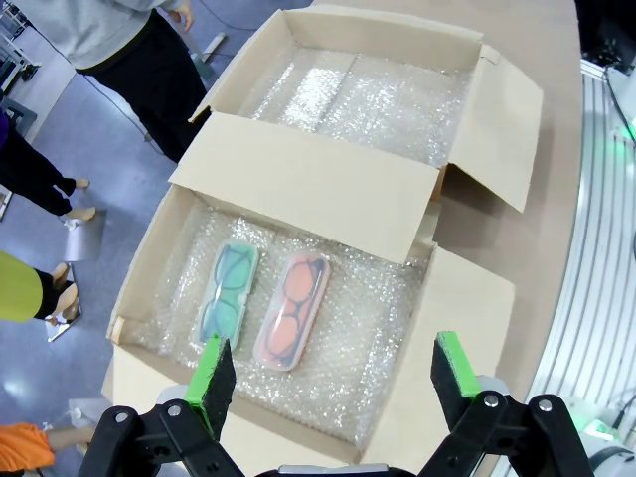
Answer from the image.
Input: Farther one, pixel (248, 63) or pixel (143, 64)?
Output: Pixel (143, 64).
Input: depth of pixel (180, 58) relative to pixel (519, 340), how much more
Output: 19.3 inches.
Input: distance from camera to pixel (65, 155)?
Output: 82.4 inches.
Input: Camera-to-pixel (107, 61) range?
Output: 29.4 inches.
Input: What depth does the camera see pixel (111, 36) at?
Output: 27.4 inches.
